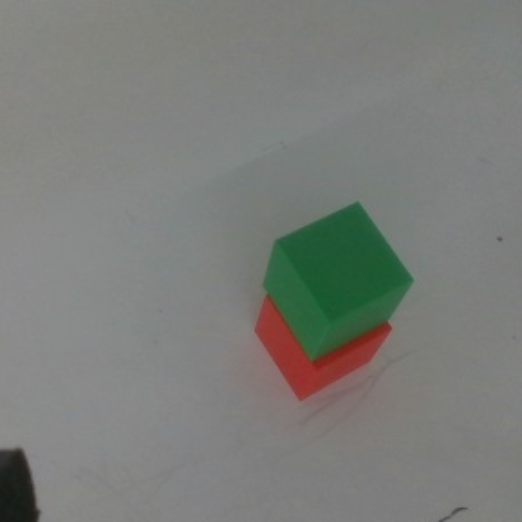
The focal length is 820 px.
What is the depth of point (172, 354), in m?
0.477
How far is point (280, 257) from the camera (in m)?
0.387
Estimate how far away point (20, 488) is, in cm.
11.2
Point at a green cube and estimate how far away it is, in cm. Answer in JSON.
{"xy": [338, 279], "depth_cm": 37.9}
